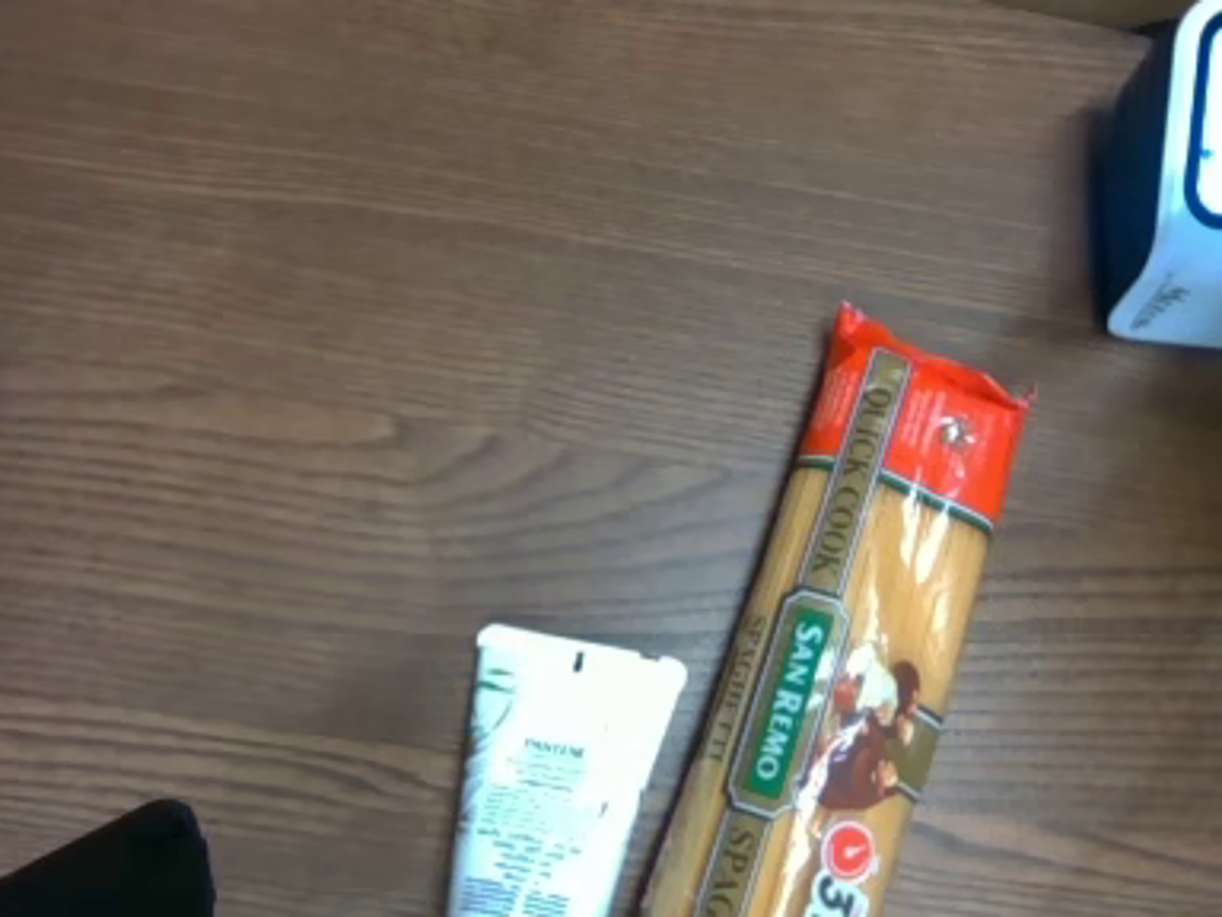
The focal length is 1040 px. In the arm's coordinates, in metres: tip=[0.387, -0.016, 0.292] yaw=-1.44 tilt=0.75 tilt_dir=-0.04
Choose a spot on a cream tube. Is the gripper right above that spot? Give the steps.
Cream tube: pixel (574, 702)
Going straight down, the gripper lands at: (604, 808)
Error right in the image ≈ -0.011 m
Error up in the image ≈ 0.036 m
Image right, in the arm's axes = (cos(yaw), sin(yaw)) = (cos(-1.44), sin(-1.44)) = (0.130, -0.991)
Image up, in the arm's axes = (-sin(yaw), cos(yaw)) = (0.991, 0.130)
Move = error right × image right + error up × image up = -0.011 × (0.130, -0.991) + 0.036 × (0.991, 0.130) = (0.034, 0.016) m
Target = tip + move = (0.387, -0.016) + (0.034, 0.016) = (0.421, 0.000) m
Distance to move = √(0.034² + 0.016²) = 0.038 m
Lined up (within 0.02 m)? 0.038 ≥ 0.02, so no
